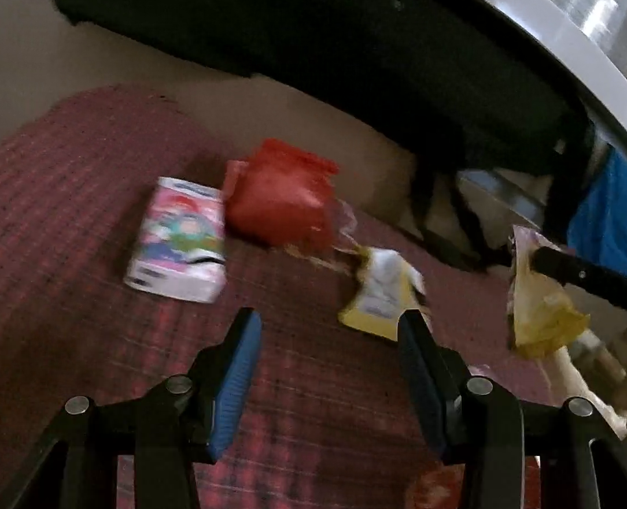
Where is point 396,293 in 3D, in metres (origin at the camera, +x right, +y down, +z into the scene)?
(0.066, 0.031, 0.278)

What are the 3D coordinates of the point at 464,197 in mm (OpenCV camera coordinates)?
(186, -68, 407)

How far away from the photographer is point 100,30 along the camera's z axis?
31.4 centimetres

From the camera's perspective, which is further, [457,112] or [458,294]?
[458,294]

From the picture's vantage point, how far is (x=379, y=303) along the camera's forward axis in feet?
0.879

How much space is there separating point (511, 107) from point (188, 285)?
1.163ft

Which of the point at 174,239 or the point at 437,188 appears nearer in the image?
the point at 174,239

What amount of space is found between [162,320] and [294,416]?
0.091 metres

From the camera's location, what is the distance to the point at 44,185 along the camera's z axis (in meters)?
0.210

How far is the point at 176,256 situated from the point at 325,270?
0.139 meters

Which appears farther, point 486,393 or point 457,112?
point 457,112

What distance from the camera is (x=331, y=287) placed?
287 mm

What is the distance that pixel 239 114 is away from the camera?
1.227 feet

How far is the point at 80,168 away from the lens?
0.793 feet

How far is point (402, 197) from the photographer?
0.413m

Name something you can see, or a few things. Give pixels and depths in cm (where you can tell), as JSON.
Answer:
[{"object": "bench", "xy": [8, 237]}, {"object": "small yellow packet", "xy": [382, 292], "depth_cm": 27.7}, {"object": "pink tissue pack", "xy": [179, 246], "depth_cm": 20.4}, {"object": "red bag", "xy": [280, 200], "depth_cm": 26.7}]

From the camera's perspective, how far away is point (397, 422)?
0.685 feet

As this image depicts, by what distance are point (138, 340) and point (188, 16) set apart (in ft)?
1.009
